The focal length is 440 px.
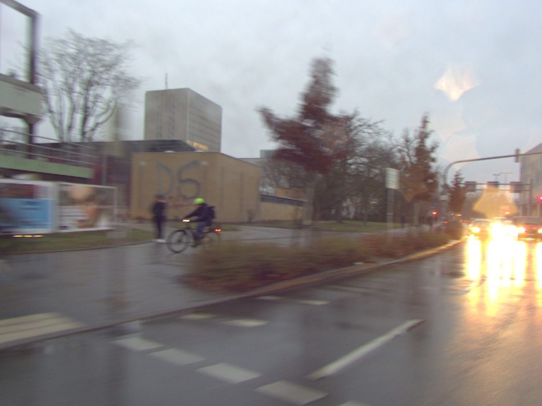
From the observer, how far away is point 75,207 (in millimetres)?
15805

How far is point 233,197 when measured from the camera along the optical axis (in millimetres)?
39604

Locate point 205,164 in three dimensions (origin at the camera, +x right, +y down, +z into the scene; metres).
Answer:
(-5.49, -3.04, 36.23)

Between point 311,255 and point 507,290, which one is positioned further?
point 311,255

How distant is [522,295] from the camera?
29.6ft

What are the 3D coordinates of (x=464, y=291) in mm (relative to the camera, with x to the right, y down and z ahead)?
(3967, 1759, 9208)

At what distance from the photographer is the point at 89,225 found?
16672 millimetres

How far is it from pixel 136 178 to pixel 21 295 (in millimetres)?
32659

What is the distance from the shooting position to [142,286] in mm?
8147

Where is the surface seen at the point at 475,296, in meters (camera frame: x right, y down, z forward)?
(3.94, 1.75, 8.67)

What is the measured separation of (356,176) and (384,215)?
47.4 m

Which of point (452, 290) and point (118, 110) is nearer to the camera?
point (118, 110)

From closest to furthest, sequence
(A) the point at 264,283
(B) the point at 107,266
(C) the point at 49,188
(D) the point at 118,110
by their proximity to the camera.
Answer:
(D) the point at 118,110
(A) the point at 264,283
(B) the point at 107,266
(C) the point at 49,188

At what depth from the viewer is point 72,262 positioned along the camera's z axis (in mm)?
10098

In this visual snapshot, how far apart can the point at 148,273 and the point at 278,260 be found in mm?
2904

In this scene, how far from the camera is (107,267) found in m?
9.82

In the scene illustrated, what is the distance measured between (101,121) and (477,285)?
36.8 m

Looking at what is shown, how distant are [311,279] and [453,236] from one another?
772 inches

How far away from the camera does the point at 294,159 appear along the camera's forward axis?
12085 mm

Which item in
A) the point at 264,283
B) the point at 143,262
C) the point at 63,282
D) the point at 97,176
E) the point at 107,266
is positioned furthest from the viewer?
the point at 97,176

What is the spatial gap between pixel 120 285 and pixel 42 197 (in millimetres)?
8310

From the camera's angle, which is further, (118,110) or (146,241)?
(146,241)

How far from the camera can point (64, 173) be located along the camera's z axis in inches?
654
